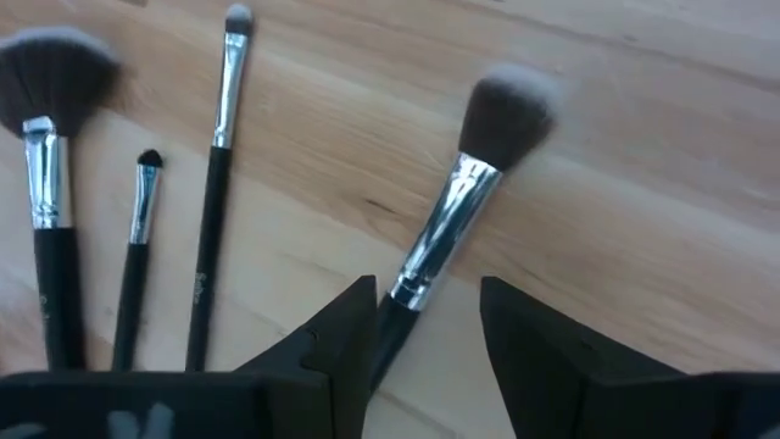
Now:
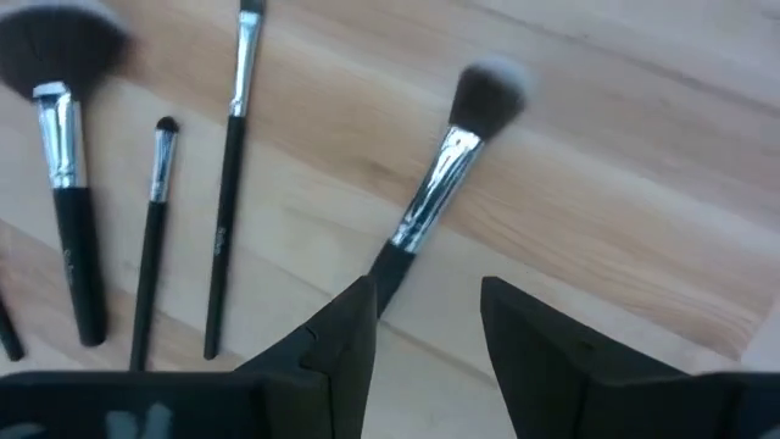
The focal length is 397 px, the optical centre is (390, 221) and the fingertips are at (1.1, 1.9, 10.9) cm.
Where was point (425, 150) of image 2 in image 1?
[432, 183]
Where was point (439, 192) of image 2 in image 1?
[447, 234]
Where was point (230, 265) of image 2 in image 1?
[213, 315]
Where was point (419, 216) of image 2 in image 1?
[423, 265]
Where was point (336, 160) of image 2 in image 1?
[331, 196]
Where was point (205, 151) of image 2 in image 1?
[190, 188]
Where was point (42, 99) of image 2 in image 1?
[30, 135]
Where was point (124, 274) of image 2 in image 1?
[105, 322]
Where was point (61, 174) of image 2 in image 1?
[44, 214]
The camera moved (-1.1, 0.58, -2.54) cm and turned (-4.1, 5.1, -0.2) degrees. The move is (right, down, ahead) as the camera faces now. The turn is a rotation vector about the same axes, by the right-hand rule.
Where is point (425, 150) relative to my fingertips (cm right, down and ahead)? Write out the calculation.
Same point in image 1: (432, 183)
Lens distortion: small
Corrected for the turn = (432, 183) rotated by (4.1, -5.1, 0.2) degrees = (397, 154)
Parallax in x = 397 - 425 = -28 px
Pixels from centre = 397 - 390 = 7 px
Depth = (focal length × move right - pixels from centre × move ahead) / parallax = (397 × (-1.1) - 7 × (-2.54)) / (-28) = (-436.7 - (-17.78)) / (-28) = -418.92 / (-28) = 15.0 cm
Right of the camera = (x - centre x) × depth / focal length = (425 - 390) × 15.0 / 397 = 1.3 cm
Down from the camera = (y - centre y) × depth / focal length = (150 - 221) × 15.0 / 397 = -2.7 cm
From the fingertips = (right, down, depth) - fingertips = (1.3, -2.7, 15.0) - (1.1, 1.9, 10.9) = (0.2, -4.6, 4.1) cm
Between the fingers? no
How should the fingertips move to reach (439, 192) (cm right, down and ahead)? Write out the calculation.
Same point in image 1: (447, 234)
Lens distortion: small
Corrected for the turn = (447, 234) rotated by (4.1, -5.1, 0.2) degrees = (411, 206)
Parallax in x = 411 - 439 = -28 px
Pixels from centre = 411 - 390 = 21 px
Depth = (focal length × move right - pixels from centre × move ahead) / parallax = (397 × (-1.1) - 21 × (-2.54)) / (-28) = (-436.7 - (-53.34)) / (-28) = -383.36 / (-28) = 13.7 cm
Right of the camera = (x - centre x) × depth / focal length = (439 - 390) × 13.7 / 397 = 1.7 cm
Down from the camera = (y - centre y) × depth / focal length = (192 - 221) × 13.7 / 397 = -1.0 cm
From the fingertips = (right, down, depth) - fingertips = (1.7, -1.0, 13.7) - (1.1, 1.9, 10.9) = (0.6, -2.9, 2.8) cm
Between the fingers? no
